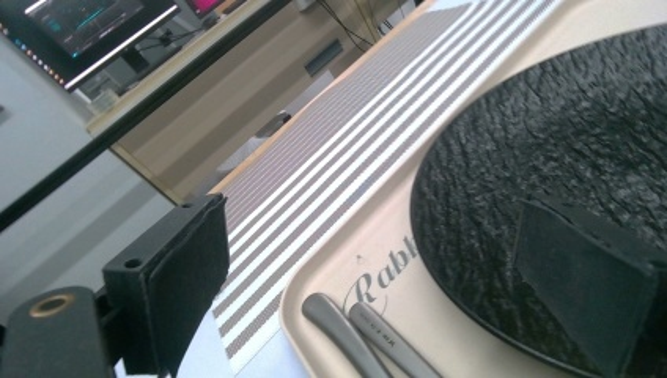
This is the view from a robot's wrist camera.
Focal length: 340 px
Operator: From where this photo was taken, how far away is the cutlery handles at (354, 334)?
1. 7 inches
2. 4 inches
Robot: 1. 7 inches
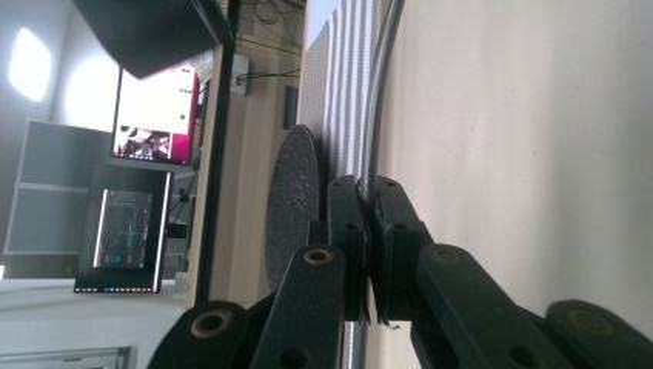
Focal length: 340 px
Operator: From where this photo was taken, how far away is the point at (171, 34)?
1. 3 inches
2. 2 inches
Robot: 1. 3 inches
